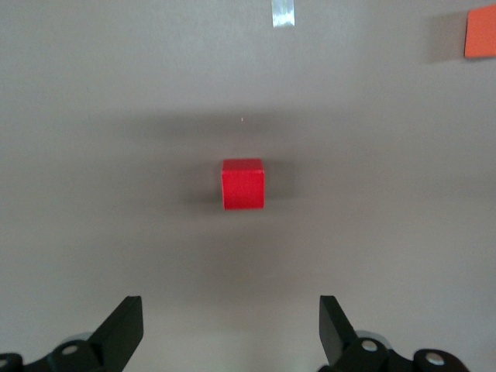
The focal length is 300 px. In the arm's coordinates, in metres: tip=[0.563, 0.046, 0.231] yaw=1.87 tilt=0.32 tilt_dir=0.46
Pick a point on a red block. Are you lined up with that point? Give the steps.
Red block: at (243, 184)
Where the gripper would land: (231, 178)
Error right in the picture ≈ 0.013 m
Error up in the picture ≈ -0.007 m
Picture right, in the arm's axes = (cos(yaw), sin(yaw)) = (cos(1.87), sin(1.87)) = (-0.295, 0.956)
Picture up, in the arm's axes = (-sin(yaw), cos(yaw)) = (-0.956, -0.295)
Move = error right × picture right + error up × picture up = 0.013 × (-0.295, 0.956) + (-0.007) × (-0.956, -0.295) = (0.003, 0.014) m
Target = tip + move = (0.563, 0.046) + (0.003, 0.014) = (0.566, 0.060) m
Distance to move = √(0.003² + 0.014²) = 0.014 m
Lined up (within 0.02 m)? 0.014 < 0.02, so yes
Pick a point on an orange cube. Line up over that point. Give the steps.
Orange cube: at (480, 33)
Where the gripper would land: (231, 178)
Error right in the picture ≈ 0.277 m
Error up in the picture ≈ 0.146 m
Picture right, in the arm's axes = (cos(yaw), sin(yaw)) = (cos(1.87), sin(1.87)) = (-0.295, 0.956)
Picture up, in the arm's axes = (-sin(yaw), cos(yaw)) = (-0.956, -0.295)
Move = error right × picture right + error up × picture up = 0.277 × (-0.295, 0.956) + 0.146 × (-0.956, -0.295) = (-0.221, 0.222) m
Target = tip + move = (0.563, 0.046) + (-0.221, 0.222) = (0.342, 0.268) m
Distance to move = √((-0.221)² + 0.222²) = 0.313 m
Lined up before the move (within 0.02 m)? 0.313 ≥ 0.02, so no
